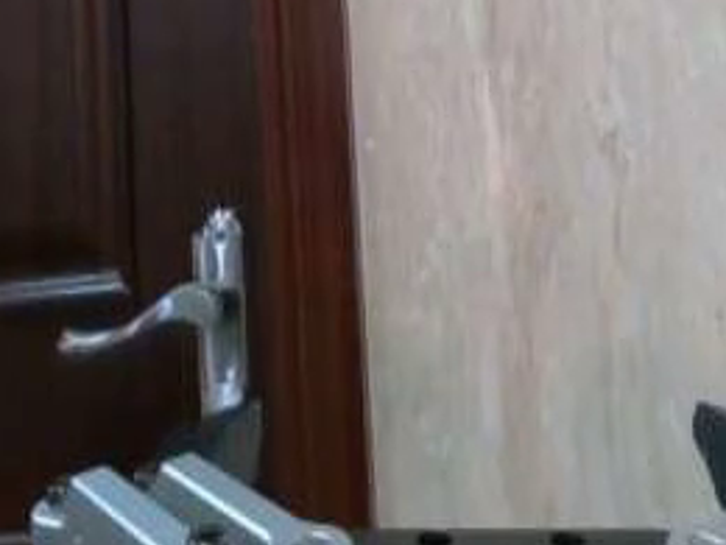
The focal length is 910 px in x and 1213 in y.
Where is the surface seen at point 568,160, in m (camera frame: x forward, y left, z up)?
(0.494, -0.116, 0.047)

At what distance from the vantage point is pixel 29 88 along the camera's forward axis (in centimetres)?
66.2

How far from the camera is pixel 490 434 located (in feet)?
1.67

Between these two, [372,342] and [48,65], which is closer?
[372,342]

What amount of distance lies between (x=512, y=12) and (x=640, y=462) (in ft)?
0.65

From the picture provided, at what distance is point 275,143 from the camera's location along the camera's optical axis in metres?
0.52

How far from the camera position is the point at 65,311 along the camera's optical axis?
660mm

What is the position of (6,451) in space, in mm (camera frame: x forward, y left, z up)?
(671, 249, -92)

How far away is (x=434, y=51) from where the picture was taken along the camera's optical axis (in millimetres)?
506

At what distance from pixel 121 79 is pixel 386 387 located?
10.72 inches

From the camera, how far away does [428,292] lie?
0.51 metres

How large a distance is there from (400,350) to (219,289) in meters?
0.16

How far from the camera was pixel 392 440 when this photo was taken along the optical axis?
1.702 feet

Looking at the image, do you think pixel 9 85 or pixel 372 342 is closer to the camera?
pixel 372 342

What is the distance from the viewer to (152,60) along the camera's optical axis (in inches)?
25.37

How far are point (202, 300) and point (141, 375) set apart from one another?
8.2 centimetres

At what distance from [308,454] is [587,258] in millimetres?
175

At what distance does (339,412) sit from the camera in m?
0.51

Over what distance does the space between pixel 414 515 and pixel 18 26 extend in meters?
0.39

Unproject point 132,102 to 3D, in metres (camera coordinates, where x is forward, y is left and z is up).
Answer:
(0.648, 0.162, 0.092)
